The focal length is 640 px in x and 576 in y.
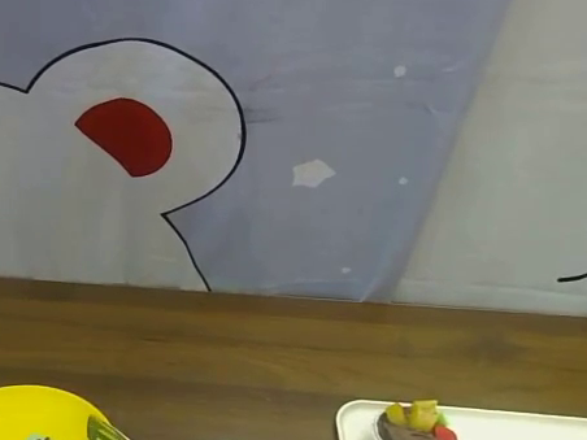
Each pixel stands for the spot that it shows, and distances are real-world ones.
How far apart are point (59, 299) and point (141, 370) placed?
0.167 meters

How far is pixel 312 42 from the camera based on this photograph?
25.40 inches

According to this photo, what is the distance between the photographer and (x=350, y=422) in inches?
25.50

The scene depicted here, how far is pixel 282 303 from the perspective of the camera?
2.751ft

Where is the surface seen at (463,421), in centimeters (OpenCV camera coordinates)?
(16.7, 22.7, 69.3)

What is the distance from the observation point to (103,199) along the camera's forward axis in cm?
72.4

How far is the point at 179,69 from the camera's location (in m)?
0.634

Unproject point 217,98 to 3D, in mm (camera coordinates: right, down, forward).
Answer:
(-76, -132, 653)

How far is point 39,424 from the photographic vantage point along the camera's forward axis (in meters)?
0.537

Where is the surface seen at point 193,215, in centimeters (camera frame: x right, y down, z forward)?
(-11.5, -0.7, 75.0)

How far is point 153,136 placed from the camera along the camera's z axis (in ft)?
2.216

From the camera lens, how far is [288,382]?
2.322ft

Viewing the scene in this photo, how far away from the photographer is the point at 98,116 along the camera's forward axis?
26.04 inches
